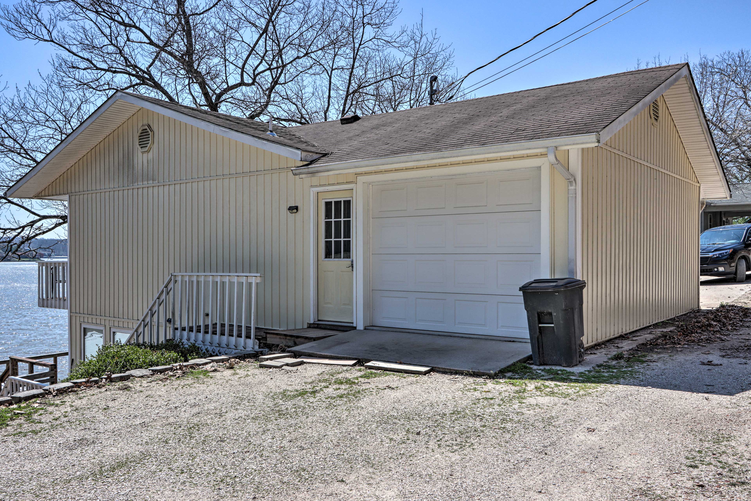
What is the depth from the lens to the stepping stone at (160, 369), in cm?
670.3
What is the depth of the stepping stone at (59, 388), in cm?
585.5
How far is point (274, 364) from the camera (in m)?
6.883
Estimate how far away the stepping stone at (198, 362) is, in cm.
708.6
